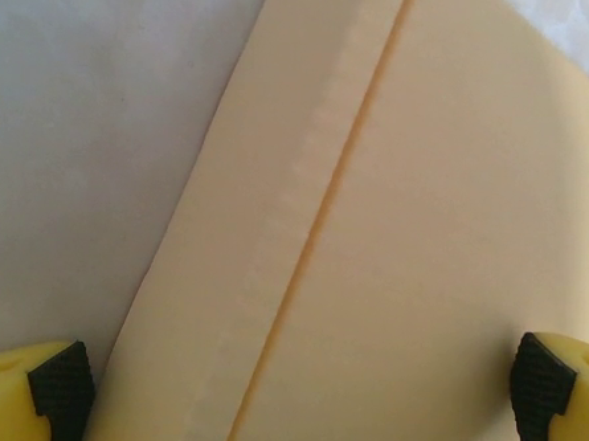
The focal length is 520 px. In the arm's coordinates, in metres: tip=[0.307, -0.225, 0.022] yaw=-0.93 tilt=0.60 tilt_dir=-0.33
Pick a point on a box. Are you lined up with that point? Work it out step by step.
Box: at (459, 223)
Where the gripper would land, going straight down: (296, 364)
Offset right in the picture ≈ 0.018 m
Offset up in the picture ≈ 0.028 m
Picture right, in the arm's axes = (cos(yaw), sin(yaw)) = (cos(-0.93), sin(-0.93)) = (0.598, -0.802)
Picture up, in the arm's axes = (-sin(yaw), cos(yaw)) = (0.802, 0.598)
Move = offset right × picture right + offset up × picture up = 0.018 × (0.598, -0.802) + 0.028 × (0.802, 0.598) = (0.033, 0.002) m
New position = tip + move = (0.307, -0.225) + (0.033, 0.002) = (0.340, -0.223) m
Distance to move = √(0.033² + 0.002²) = 0.033 m
Lined up (within 0.02 m)? 0.033 ≥ 0.02, so no
